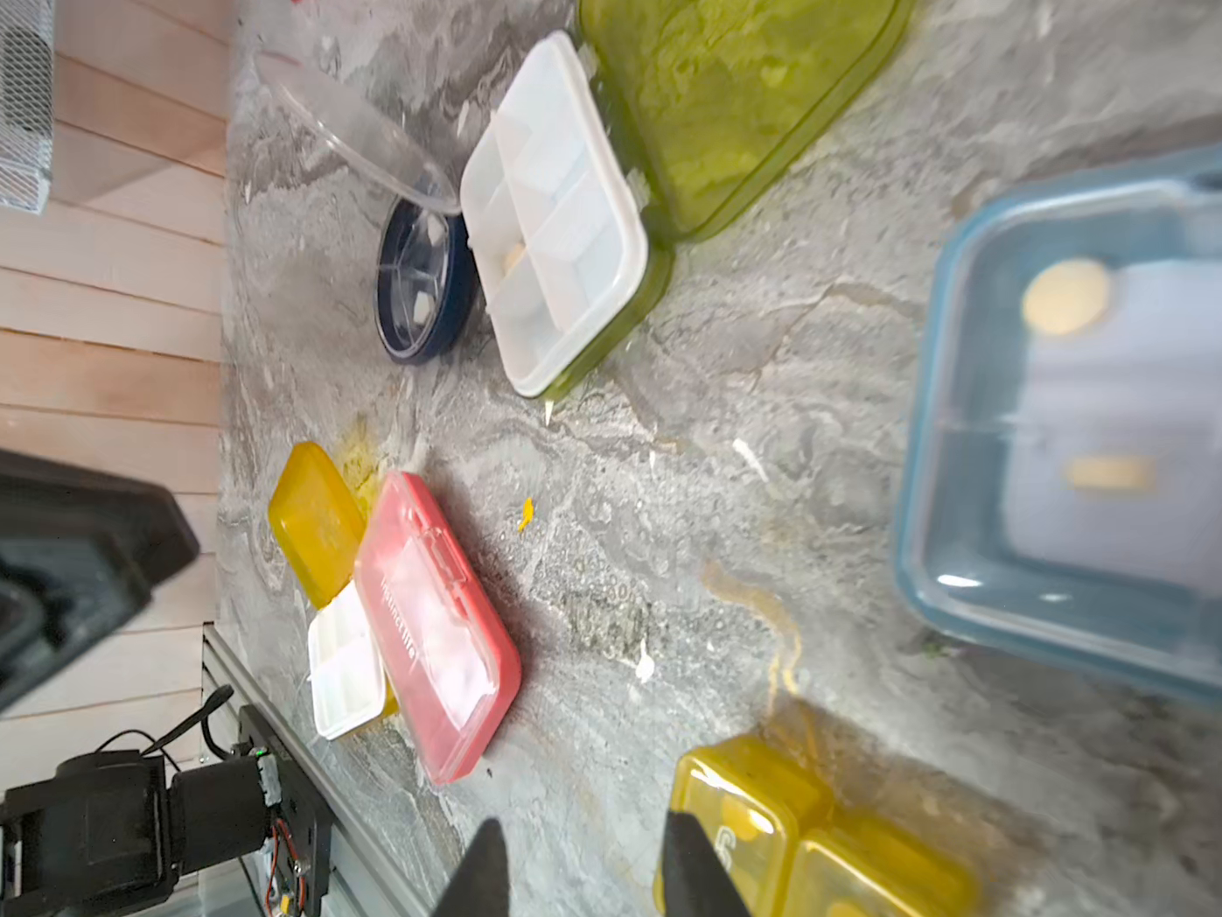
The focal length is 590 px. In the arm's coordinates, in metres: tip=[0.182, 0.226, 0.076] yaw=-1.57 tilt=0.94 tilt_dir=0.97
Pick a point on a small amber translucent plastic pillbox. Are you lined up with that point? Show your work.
Small amber translucent plastic pillbox: at (860, 909)
Spot straight below the gripper: (771, 766)
Gap right in the picture ~ 0.023 m
Gap up in the picture ~ -0.017 m
Picture right, in the arm's axes = (cos(yaw), sin(yaw)) = (cos(-1.57), sin(-1.57)) = (0.001, -1.000)
Picture up, in the arm's axes = (-sin(yaw), cos(yaw)) = (1.000, 0.001)
Move = gap right * picture right + gap up * picture up = 0.023 * (0.001, -1.000) + (-0.017) * (1.000, 0.001) = (-0.017, -0.023) m
Target = tip + move = (0.182, 0.226) + (-0.017, -0.023) = (0.165, 0.203) m
Distance to move = sqrt((-0.017)**2 + (-0.023)**2) = 0.029 m
Lined up (within 0.02 m)? 0.029 >= 0.02, so no
